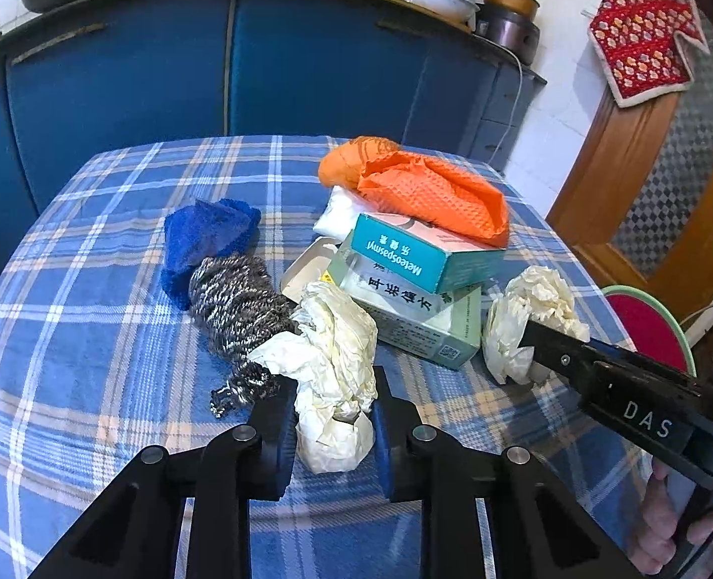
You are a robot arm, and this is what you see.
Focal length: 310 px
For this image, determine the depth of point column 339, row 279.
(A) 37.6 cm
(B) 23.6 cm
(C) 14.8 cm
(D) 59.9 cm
C
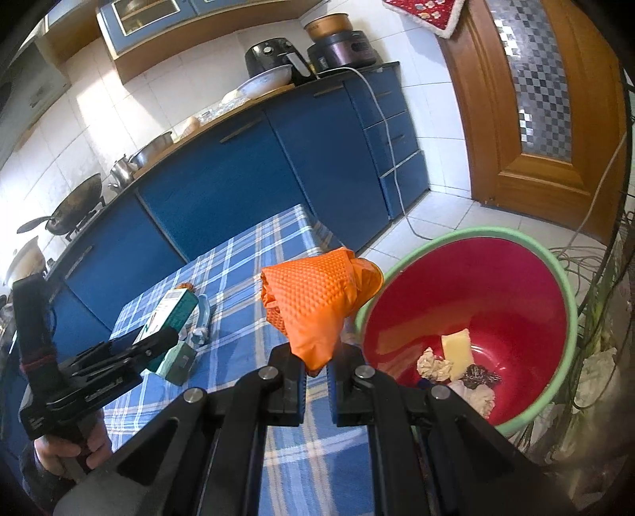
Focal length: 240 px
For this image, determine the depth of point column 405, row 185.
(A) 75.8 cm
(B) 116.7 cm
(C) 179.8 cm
B
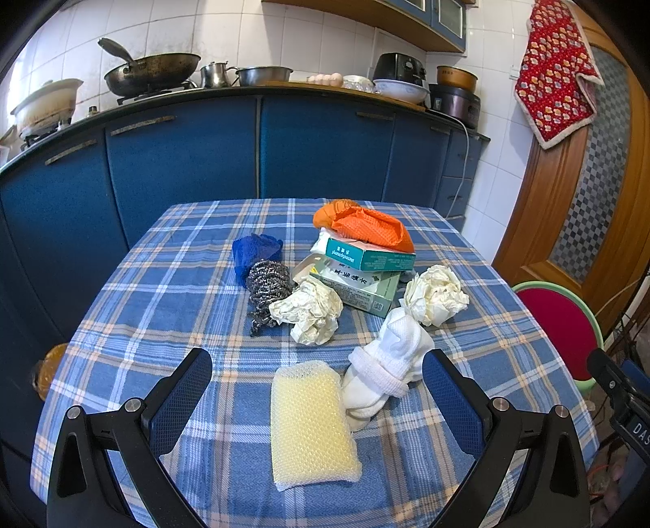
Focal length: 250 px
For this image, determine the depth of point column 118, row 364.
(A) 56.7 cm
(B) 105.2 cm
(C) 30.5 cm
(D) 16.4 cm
D
